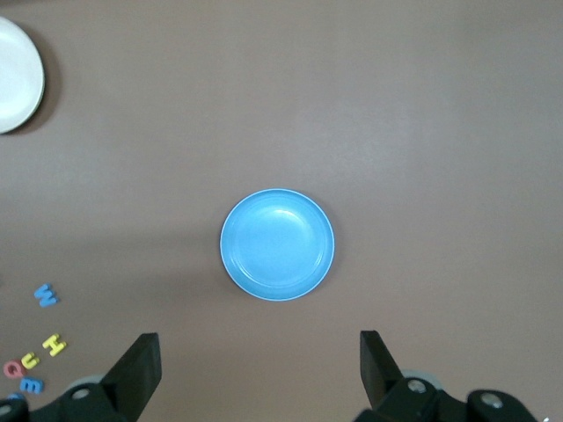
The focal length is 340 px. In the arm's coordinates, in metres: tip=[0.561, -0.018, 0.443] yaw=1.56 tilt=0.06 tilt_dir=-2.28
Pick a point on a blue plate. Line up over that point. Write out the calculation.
Blue plate: pixel (276, 235)
Where the gripper would land: (286, 226)
Error right in the picture ~ -0.019 m
Error up in the picture ~ -0.014 m
Picture right, in the arm's axes = (cos(yaw), sin(yaw)) = (cos(1.56), sin(1.56)) = (0.011, 1.000)
Picture up, in the arm's axes = (-sin(yaw), cos(yaw)) = (-1.000, 0.011)
Move = error right * picture right + error up * picture up = -0.019 * (0.011, 1.000) + (-0.014) * (-1.000, 0.011) = (0.014, -0.019) m
Target = tip + move = (0.561, -0.018) + (0.014, -0.019) = (0.575, -0.037) m
Length of the move = sqrt(0.014**2 + (-0.019)**2) = 0.024 m
Lined up before moving (within 0.02 m)? 0.024 >= 0.02, so no
